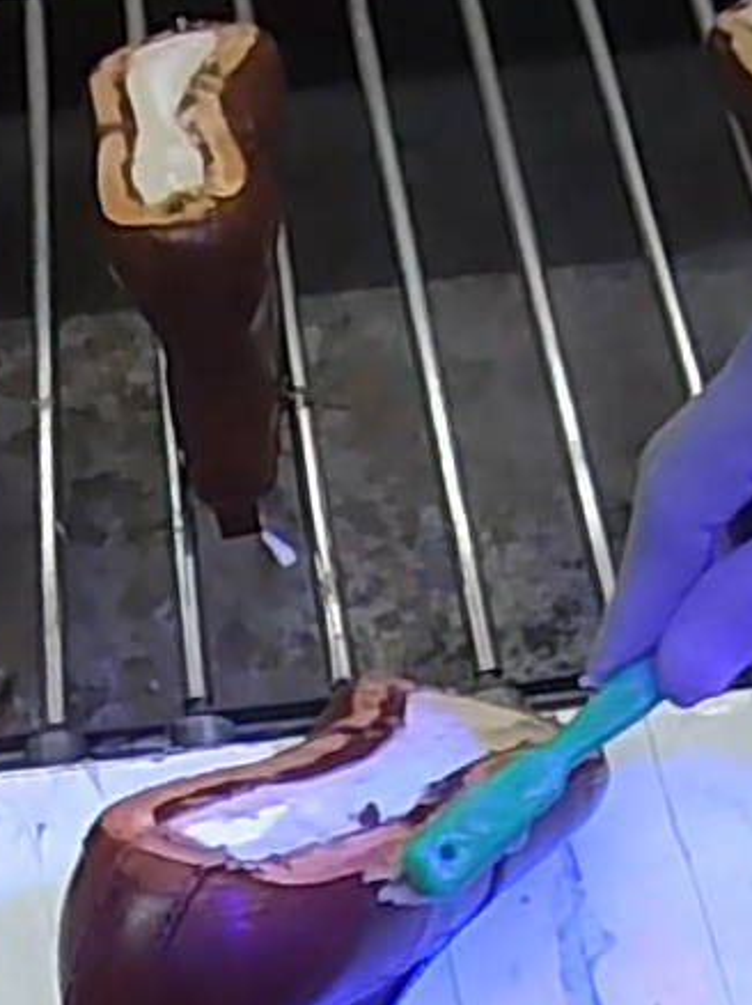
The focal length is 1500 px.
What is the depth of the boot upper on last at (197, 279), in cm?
64.8
